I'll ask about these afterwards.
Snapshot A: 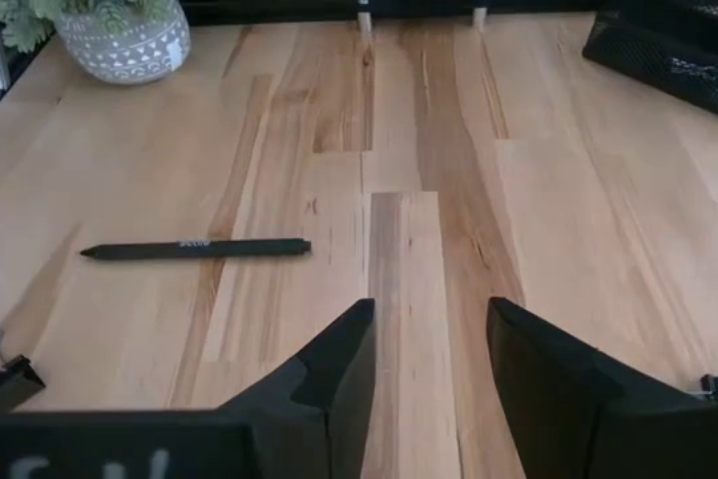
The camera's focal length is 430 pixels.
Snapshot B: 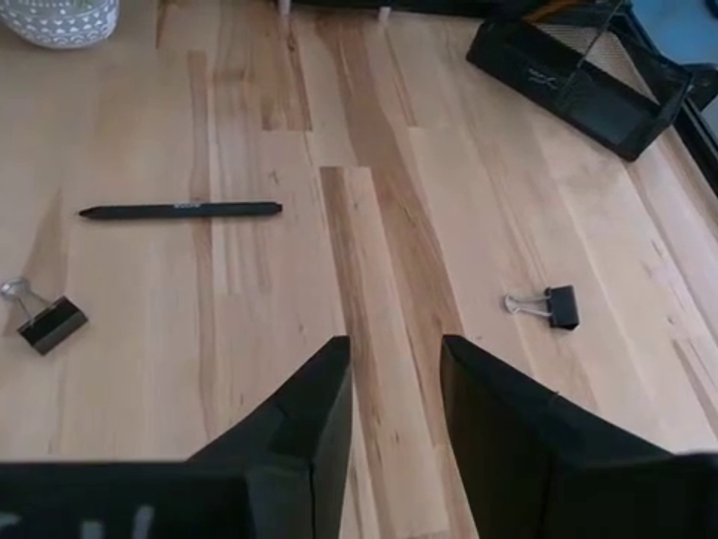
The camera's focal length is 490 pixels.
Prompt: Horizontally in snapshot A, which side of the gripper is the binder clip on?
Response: Left.

